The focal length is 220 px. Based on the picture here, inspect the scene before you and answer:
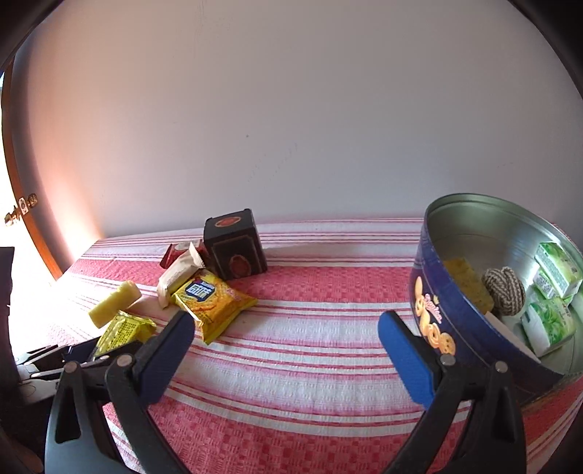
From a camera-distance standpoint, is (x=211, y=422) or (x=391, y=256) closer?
(x=211, y=422)

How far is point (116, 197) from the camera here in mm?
377

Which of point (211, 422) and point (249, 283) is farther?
point (249, 283)

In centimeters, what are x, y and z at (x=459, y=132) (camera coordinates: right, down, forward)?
(25.2, -16.9, 21.4)

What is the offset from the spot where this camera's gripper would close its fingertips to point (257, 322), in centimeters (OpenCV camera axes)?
(-2.6, 2.9, 6.3)

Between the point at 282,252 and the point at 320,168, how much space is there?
0.422 ft

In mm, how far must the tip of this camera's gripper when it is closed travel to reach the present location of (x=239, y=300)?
78

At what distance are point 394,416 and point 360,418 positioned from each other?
23mm

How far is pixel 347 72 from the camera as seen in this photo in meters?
0.209

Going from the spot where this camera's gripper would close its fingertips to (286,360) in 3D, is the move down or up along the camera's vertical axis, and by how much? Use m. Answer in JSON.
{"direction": "down", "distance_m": 0.049}

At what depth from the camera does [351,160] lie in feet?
0.916

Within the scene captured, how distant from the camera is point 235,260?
23.1cm

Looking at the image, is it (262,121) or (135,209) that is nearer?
(262,121)

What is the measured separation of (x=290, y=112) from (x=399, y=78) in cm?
15.9

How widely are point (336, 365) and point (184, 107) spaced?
1.227ft

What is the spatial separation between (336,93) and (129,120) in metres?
0.347

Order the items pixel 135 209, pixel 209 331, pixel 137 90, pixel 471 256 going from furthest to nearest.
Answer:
1. pixel 135 209
2. pixel 137 90
3. pixel 471 256
4. pixel 209 331

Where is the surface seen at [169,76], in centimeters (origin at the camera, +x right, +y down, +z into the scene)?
(-17.7, -26.4, 23.0)

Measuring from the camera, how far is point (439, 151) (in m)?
0.240

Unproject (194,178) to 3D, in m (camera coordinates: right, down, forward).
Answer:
(-0.149, -0.116, 0.331)

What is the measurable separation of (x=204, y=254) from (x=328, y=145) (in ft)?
0.695

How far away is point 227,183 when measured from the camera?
330 millimetres

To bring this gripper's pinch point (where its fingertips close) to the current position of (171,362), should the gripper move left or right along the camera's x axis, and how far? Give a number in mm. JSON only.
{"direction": "left", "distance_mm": 49}

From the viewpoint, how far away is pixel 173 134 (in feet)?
0.949

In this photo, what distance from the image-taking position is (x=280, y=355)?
16.2cm

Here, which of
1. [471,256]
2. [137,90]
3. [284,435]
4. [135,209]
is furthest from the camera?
[135,209]

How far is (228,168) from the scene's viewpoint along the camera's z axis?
314 mm
